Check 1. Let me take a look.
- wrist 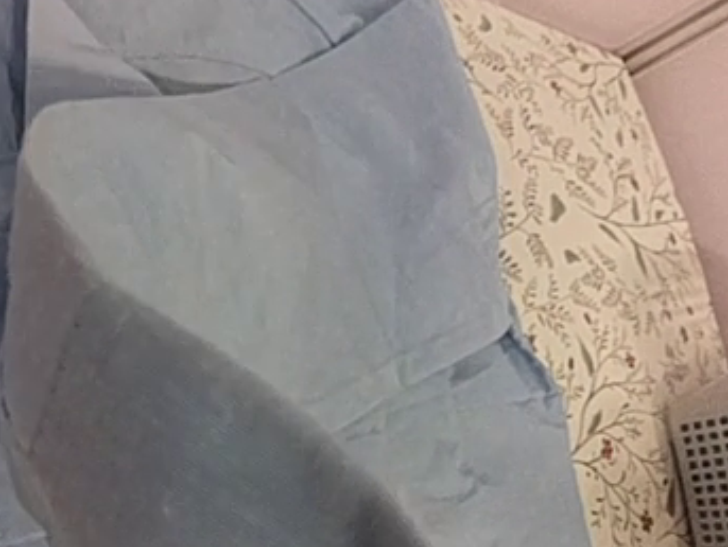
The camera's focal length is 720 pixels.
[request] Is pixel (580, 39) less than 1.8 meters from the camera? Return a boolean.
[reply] true
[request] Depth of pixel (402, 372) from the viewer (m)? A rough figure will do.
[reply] 0.36 meters
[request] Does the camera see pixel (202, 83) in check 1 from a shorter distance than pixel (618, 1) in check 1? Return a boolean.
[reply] true
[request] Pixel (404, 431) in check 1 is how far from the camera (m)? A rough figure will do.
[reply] 0.35 meters
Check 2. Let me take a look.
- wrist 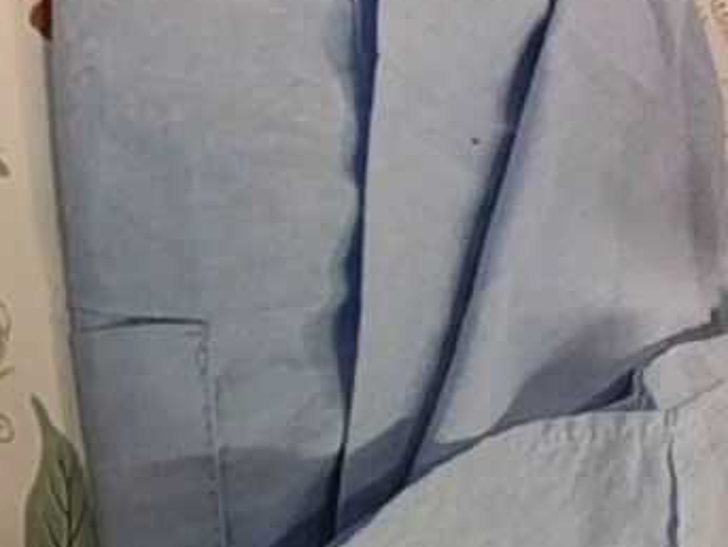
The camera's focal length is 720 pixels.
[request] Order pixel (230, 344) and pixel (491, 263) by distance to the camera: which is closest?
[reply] pixel (230, 344)
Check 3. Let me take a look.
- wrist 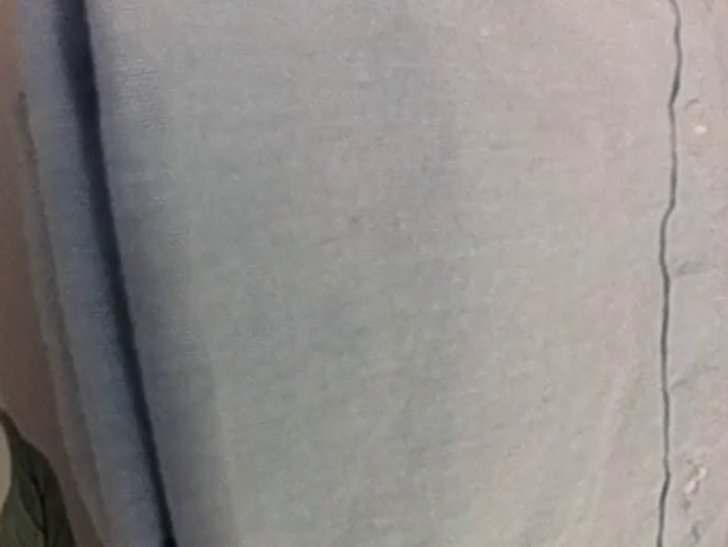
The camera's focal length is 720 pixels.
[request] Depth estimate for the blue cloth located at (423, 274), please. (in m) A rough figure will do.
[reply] 0.13 meters
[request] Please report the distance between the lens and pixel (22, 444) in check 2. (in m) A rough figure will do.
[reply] 0.10 meters
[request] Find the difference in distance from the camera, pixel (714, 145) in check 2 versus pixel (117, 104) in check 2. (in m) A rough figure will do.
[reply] 0.15 meters
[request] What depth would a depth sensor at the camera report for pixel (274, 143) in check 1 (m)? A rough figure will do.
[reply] 0.33 meters
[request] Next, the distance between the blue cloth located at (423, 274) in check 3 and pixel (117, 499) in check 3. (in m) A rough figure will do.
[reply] 0.07 meters
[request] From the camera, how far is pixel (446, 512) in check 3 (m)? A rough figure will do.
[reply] 0.14 meters
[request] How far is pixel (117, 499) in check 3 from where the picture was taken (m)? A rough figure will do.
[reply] 0.08 meters
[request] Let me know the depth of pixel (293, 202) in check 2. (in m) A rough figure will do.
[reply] 0.13 meters
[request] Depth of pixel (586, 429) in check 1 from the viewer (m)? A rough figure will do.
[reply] 0.48 meters
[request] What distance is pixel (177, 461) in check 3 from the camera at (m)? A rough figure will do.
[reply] 0.08 meters
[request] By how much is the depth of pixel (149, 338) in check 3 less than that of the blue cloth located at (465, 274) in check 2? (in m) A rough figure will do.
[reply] 0.07 meters
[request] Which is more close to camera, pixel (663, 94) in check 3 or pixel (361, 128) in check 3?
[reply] pixel (361, 128) in check 3
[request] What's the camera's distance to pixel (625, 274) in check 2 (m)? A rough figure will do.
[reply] 0.20 meters
